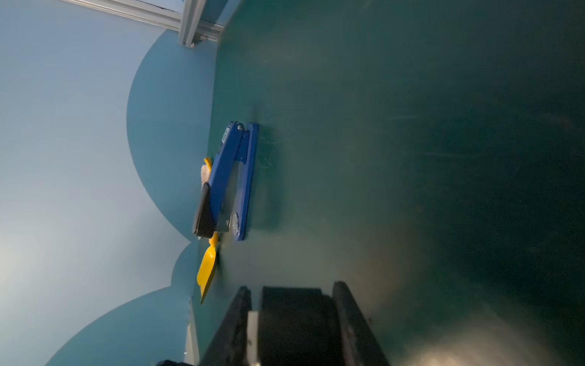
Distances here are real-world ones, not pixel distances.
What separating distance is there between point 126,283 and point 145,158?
1.068ft

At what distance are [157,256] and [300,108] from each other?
0.684m

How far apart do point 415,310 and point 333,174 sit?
3.31 inches

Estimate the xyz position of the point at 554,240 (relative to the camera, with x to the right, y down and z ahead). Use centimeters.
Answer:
(7.7, 1.5, 7.8)

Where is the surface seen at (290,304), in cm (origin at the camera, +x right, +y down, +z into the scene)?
(-0.1, 3.6, 8.5)

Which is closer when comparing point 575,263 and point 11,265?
point 575,263

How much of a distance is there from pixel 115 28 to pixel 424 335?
77.1cm

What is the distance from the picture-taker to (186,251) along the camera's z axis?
753 millimetres

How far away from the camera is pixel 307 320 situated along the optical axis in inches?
2.98

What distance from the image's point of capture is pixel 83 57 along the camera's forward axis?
21.48 inches

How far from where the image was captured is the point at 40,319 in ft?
2.085

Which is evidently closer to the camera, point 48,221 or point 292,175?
point 292,175

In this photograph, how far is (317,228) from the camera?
18.9cm

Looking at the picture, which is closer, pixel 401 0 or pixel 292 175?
pixel 401 0

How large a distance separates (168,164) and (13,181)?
0.317 metres

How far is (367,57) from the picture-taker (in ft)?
0.477

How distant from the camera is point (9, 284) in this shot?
1.938ft

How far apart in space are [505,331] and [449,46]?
10.0 centimetres

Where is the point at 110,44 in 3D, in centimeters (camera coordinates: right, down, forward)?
(-43.9, -31.1, 56.1)

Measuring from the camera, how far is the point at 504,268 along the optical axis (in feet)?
0.294

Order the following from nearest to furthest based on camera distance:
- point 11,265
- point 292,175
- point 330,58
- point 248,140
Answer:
point 330,58 < point 292,175 < point 248,140 < point 11,265

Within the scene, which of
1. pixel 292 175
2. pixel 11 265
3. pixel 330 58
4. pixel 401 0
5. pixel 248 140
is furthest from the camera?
pixel 11 265

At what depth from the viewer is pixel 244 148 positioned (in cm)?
31.7
